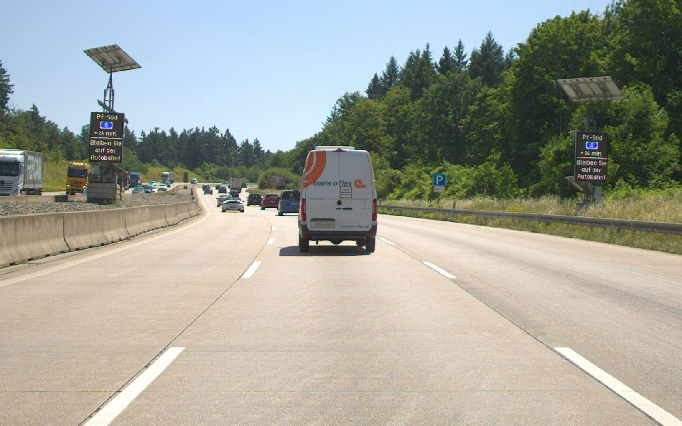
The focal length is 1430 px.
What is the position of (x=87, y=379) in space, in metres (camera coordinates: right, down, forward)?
(-2.07, 1.35, 11.75)

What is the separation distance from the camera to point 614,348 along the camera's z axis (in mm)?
14210

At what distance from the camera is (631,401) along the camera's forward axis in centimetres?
1052

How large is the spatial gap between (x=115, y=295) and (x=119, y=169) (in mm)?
39314

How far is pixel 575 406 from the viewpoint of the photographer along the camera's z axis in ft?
33.8

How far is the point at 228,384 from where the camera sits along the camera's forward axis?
11.4m

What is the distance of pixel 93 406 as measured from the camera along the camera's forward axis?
10230mm

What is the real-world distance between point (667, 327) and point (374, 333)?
3473 millimetres

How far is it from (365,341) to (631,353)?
2.73 metres

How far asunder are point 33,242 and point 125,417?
22.4 m

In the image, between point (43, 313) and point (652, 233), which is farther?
point (652, 233)

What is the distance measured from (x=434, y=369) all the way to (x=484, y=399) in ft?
6.12

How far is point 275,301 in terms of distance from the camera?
66.5 ft

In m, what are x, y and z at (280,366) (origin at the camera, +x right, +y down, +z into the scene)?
(-0.54, 1.35, 12.65)

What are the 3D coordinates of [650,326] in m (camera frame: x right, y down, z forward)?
(3.60, 1.31, 16.61)

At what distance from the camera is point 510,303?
19.8 metres

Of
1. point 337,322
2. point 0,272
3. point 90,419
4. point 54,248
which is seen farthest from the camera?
point 54,248

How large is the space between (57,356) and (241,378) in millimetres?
2452

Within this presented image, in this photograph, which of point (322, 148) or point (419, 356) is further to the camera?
point (322, 148)

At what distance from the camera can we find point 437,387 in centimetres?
1129

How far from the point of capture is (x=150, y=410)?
10092 millimetres

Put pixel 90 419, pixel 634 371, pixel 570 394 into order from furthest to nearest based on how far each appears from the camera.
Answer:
pixel 634 371, pixel 570 394, pixel 90 419

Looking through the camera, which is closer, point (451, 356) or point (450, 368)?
point (450, 368)
